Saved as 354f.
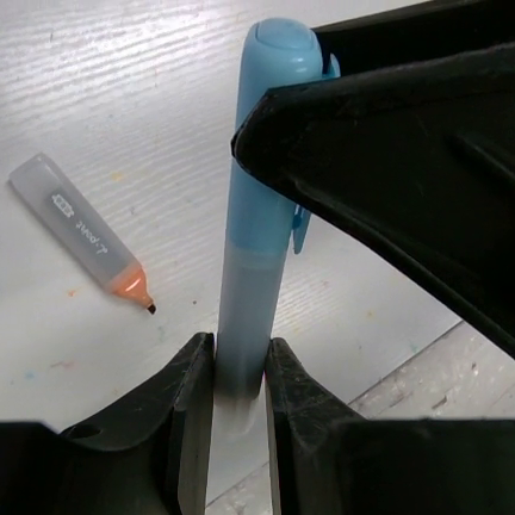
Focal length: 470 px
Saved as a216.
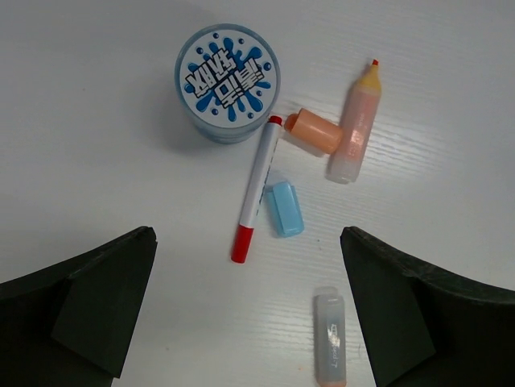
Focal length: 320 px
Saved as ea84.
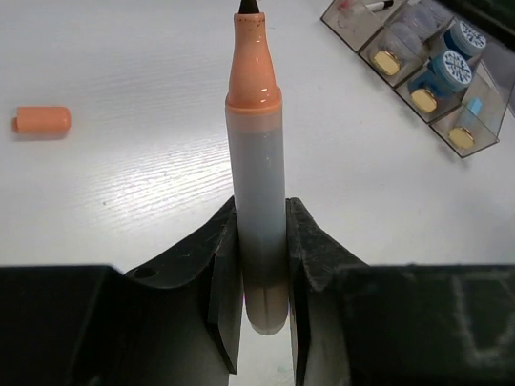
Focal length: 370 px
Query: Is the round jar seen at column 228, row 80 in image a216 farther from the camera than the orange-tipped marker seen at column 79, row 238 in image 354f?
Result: no
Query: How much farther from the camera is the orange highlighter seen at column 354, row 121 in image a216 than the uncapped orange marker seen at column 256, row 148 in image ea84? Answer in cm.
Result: 16.0
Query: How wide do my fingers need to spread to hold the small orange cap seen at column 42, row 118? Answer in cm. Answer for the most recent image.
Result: 2.4
